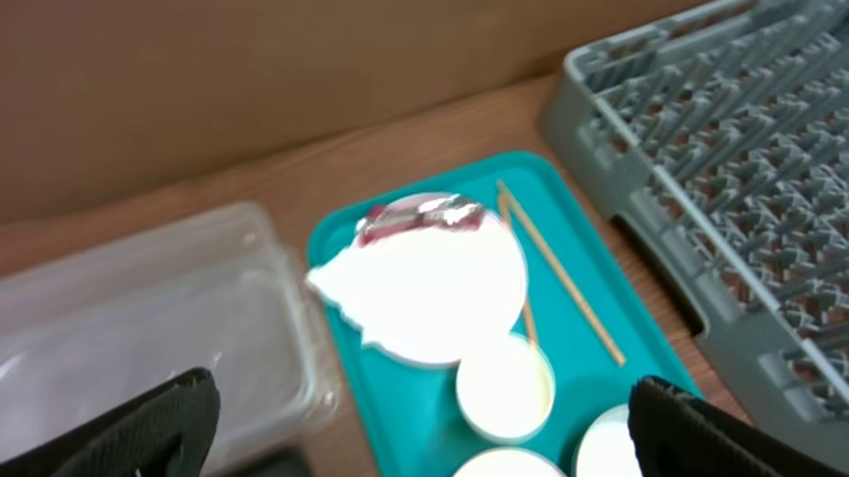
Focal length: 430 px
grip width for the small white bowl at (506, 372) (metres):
0.076
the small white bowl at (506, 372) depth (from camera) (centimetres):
34.8
